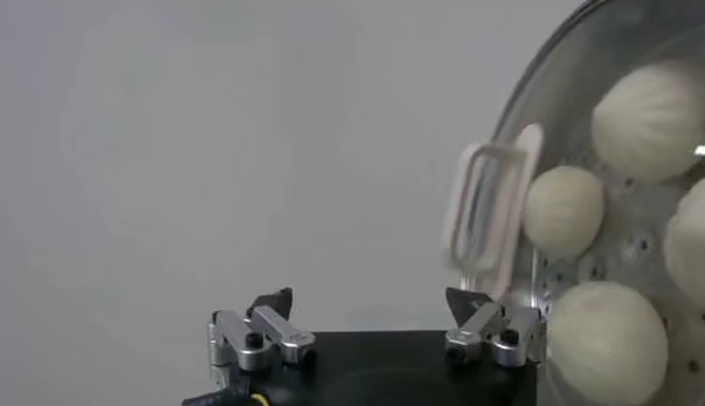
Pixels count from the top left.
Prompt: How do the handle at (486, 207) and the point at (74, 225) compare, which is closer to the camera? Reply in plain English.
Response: It looks like the handle at (486, 207) is nearer.

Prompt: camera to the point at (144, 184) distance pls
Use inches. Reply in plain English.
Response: 22.3 inches.

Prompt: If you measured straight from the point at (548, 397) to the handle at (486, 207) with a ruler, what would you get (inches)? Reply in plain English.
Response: Approximately 6.5 inches.

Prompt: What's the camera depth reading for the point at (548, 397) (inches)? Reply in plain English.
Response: That's 11.7 inches.

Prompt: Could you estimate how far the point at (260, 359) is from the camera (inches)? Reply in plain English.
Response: Its depth is about 5.9 inches.

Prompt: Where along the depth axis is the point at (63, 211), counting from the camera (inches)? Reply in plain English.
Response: 22.4 inches from the camera.

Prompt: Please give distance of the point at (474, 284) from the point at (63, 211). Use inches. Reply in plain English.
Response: About 23.2 inches, straight-line.

